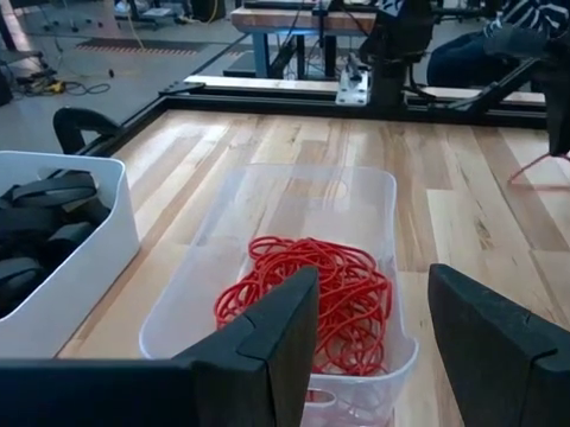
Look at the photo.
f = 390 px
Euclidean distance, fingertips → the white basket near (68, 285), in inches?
The fingertips are 10.0 inches from the white basket near (68, 285).
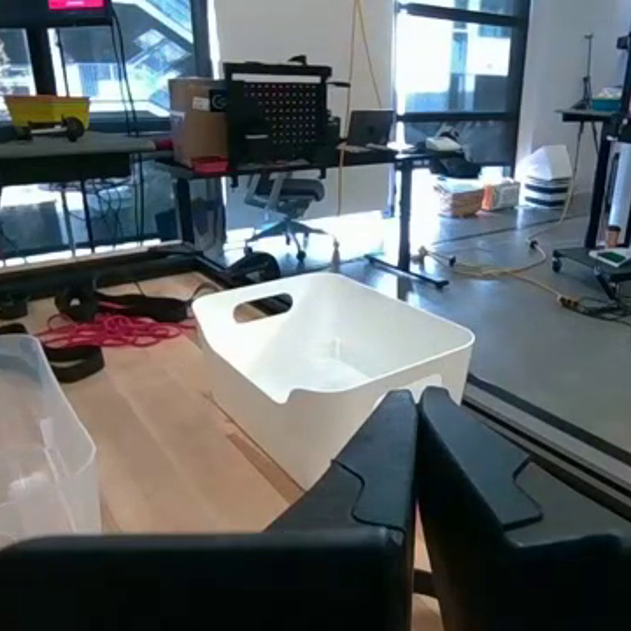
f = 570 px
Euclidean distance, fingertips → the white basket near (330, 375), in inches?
The fingertips are 15.6 inches from the white basket.
